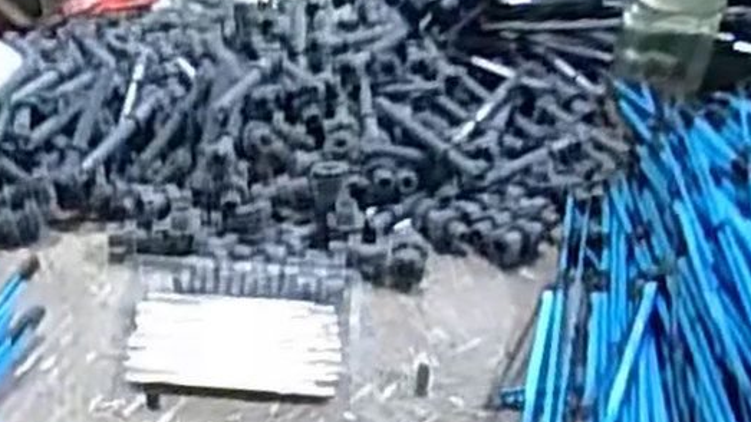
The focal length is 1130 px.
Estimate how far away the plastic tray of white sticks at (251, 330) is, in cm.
68.9
